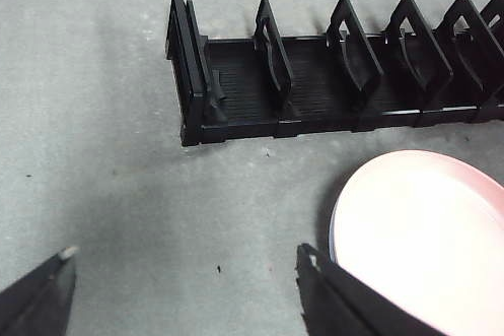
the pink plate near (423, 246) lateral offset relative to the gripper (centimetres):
right 20
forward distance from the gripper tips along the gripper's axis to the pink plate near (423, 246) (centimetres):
24
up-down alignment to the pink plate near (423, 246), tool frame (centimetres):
down 15
